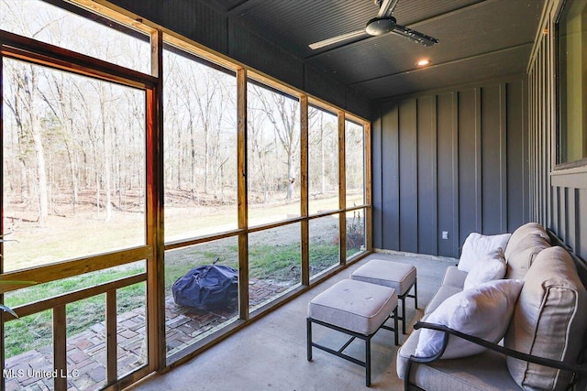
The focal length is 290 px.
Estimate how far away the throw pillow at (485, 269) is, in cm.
198.4
